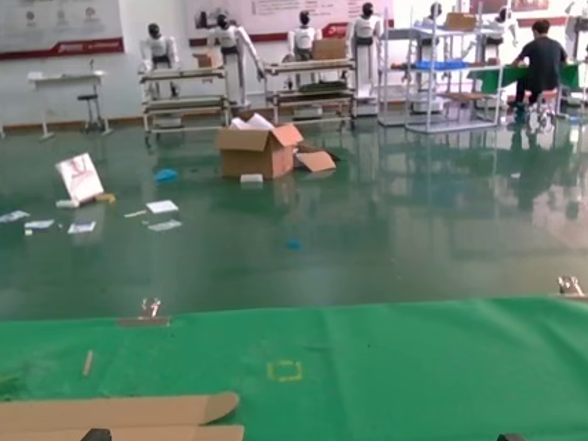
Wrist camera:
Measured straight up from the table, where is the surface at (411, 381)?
0.0 centimetres

